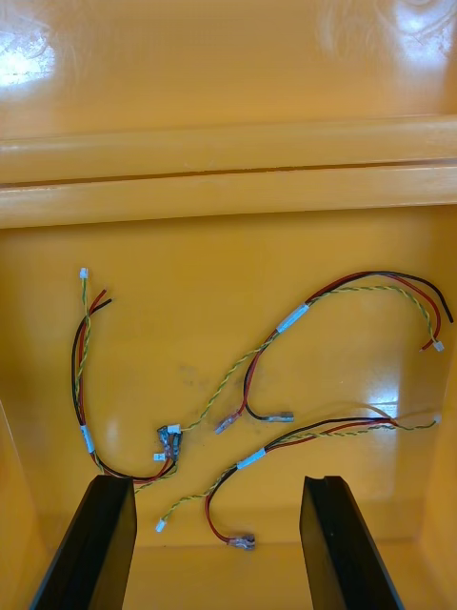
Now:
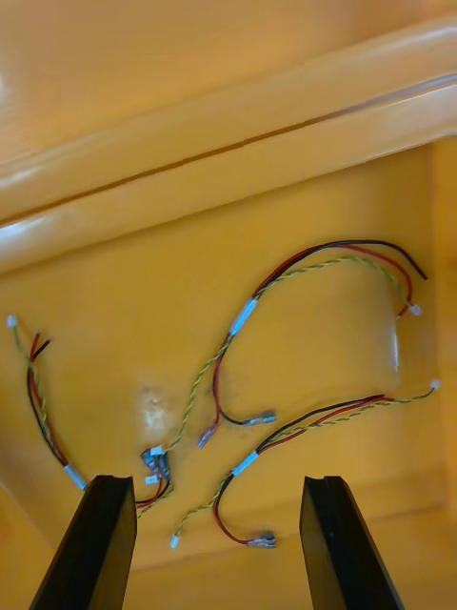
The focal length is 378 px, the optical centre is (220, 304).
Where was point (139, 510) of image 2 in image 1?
[138, 486]
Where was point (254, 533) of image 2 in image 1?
[237, 532]
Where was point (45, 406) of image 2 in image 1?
[84, 362]
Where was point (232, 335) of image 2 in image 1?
[278, 332]
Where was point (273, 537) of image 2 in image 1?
[254, 539]
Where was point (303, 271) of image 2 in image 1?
[355, 290]
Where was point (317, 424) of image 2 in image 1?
[327, 433]
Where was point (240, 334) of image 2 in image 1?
[284, 333]
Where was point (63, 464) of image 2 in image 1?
[81, 423]
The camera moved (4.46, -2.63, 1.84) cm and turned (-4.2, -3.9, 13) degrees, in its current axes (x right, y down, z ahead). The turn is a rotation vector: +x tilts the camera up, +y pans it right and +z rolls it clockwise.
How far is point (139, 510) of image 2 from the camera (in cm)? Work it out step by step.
Match in image 1: (138, 486)
Lens distortion: small
Without the rotation = (138, 486) rotated by (4.2, 3.9, -13) degrees = (205, 462)
Disparity in x = 205 - 139 = 66 px
Pixels from centre = 205 - 220 = -15 px
Depth = (focal length · move right - pixels from centre · move ahead) / disparity = (378 · 4.46 - (-15) · 1.84) / 66 = (1685.88 - (-27.6)) / 66 = 1713.48 / 66 = 26.0 cm
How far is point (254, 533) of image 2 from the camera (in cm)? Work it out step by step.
Match in image 1: (237, 532)
Lens distortion: small
Without the rotation = (237, 532) rotated by (4.2, 3.9, -13) degrees = (308, 486)
Disparity in x = 308 - 254 = 54 px
Pixels from centre = 308 - 220 = 88 px
Depth = (focal length · move right - pixels from centre · move ahead) / disparity = (378 · 4.46 - 88 · 1.84) / 54 = (1685.88 - 161.92) / 54 = 1523.96 / 54 = 28.2 cm
